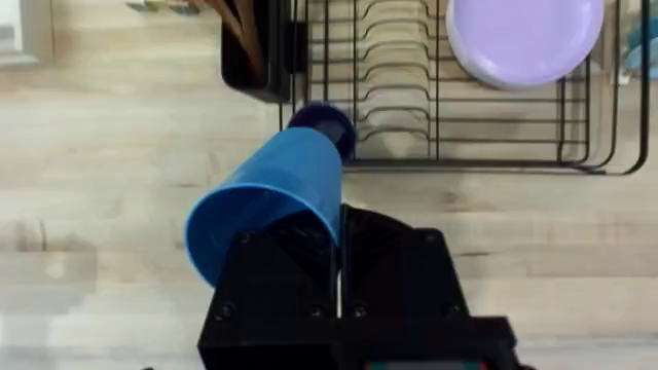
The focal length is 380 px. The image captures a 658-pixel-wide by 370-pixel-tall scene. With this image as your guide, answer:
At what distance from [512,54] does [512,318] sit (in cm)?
34.4

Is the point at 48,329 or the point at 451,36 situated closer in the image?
the point at 451,36

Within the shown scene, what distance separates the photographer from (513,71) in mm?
441

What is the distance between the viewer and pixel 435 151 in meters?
0.512

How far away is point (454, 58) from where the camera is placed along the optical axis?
50.8 cm

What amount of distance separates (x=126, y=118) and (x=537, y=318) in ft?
2.075

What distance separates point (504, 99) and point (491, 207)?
147 millimetres

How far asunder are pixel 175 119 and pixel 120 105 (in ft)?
0.271

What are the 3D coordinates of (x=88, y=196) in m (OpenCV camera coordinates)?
(-0.351, 0.025, 0.539)

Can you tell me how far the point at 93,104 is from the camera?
53.8 cm

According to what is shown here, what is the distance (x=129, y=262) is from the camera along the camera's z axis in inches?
21.13

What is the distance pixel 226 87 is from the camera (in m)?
0.527

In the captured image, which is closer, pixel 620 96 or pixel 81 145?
pixel 620 96

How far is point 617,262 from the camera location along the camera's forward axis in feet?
1.644

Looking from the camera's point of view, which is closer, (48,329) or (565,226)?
(565,226)

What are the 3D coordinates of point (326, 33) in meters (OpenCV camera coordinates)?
(-0.010, -0.201, 0.517)

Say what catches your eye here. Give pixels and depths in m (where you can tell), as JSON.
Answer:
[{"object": "dark blue cup", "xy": [324, 125]}, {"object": "black utensil holder", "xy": [252, 51], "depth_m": 0.410}, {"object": "lavender plate", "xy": [524, 37], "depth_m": 0.458}, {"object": "light blue plastic cup", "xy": [269, 200]}, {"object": "rack", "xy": [464, 113], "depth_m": 0.509}]

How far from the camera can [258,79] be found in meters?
0.441
